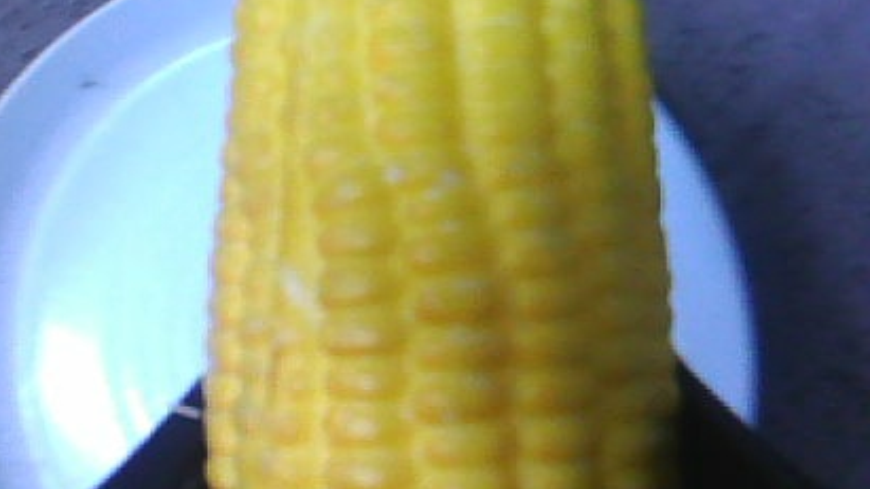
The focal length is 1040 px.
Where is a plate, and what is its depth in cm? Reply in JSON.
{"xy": [51, 272], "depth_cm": 25.2}
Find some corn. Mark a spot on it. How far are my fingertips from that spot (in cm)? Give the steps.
Where the fingertips would meet: at (451, 447), depth ≈ 11.7 cm
Corn: at (445, 229), depth ≈ 8.1 cm
Forward = object depth − fingertip depth = 8.1 − 11.7 = -3.6 cm
Right of the fingertips ≈ -0.1 cm
Down from the fingertips ≈ -2.7 cm
Total distance = √(forward² + right² + down²) = √((-3.6)² + (-0.1)² + (-2.7)²) = 4.5 cm
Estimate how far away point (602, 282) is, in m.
0.085
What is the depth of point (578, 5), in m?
0.089
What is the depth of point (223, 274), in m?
0.092
